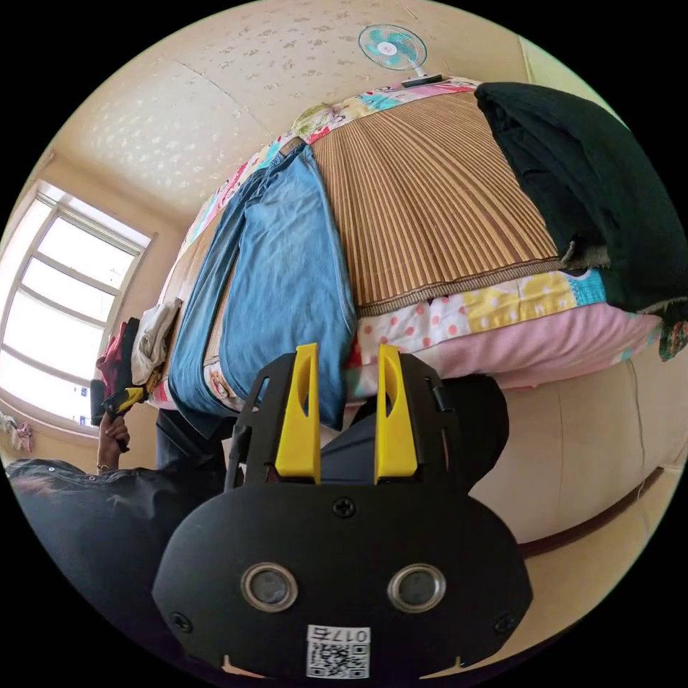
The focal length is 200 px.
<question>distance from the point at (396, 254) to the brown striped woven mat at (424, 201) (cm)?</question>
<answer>9.6 cm</answer>
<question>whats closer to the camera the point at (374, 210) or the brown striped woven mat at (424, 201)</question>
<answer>the brown striped woven mat at (424, 201)</answer>
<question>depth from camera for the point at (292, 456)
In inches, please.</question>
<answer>2.4 in</answer>
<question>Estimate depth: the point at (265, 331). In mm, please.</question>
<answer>276 mm</answer>
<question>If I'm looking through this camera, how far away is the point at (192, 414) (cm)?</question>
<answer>49.3 cm</answer>
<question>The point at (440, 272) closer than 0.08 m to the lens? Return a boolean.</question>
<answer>false</answer>
